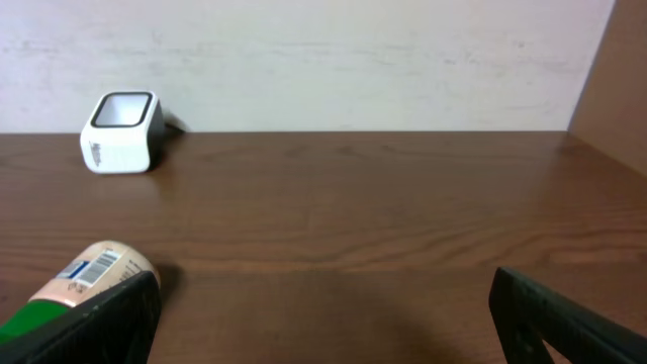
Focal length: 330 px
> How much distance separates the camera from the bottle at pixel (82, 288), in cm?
21
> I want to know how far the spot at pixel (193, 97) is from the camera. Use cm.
56
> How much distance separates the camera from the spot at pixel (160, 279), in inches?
12
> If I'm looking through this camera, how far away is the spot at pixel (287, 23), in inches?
20
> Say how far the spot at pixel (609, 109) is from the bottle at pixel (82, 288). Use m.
0.74
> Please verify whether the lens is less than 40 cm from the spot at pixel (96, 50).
Nope.
